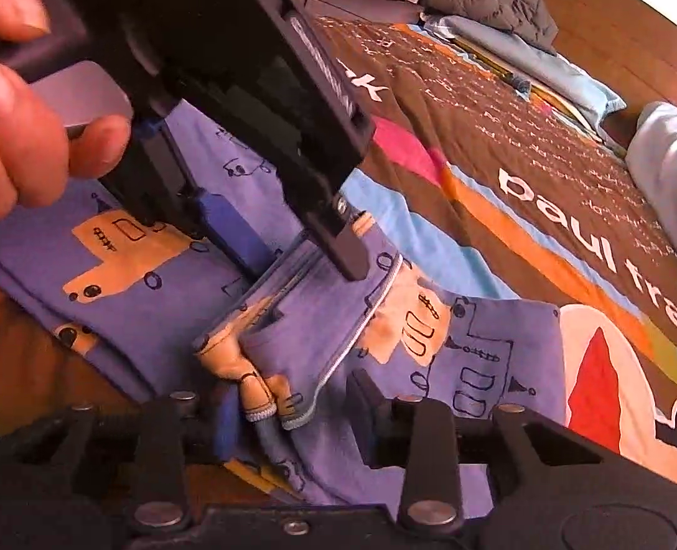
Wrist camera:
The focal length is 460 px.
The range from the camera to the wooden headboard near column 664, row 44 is 123.3 cm.
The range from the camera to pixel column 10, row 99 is 7.9 cm.
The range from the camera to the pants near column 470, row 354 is 21.6 cm.
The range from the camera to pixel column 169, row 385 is 14.3 cm.
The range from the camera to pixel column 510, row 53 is 122.2 cm.
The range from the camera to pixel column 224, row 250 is 19.3 cm.
